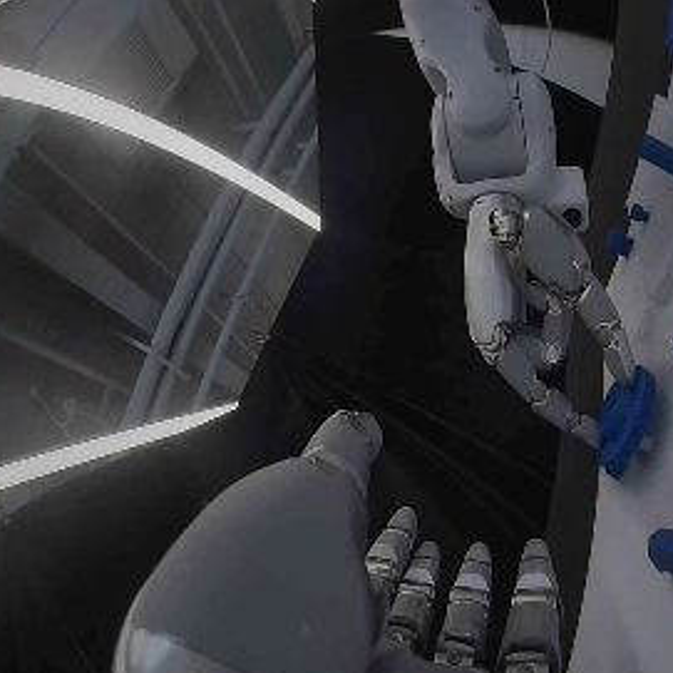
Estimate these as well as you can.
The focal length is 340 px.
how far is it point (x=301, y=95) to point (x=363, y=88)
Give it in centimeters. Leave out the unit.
167.2
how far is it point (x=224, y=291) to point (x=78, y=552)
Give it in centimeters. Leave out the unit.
208.5
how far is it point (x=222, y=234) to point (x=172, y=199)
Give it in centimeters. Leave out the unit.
43.9
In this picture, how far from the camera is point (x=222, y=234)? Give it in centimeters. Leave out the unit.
243.1
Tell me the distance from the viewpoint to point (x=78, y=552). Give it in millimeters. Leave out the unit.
617
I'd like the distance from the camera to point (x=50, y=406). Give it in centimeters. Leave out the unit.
174.0
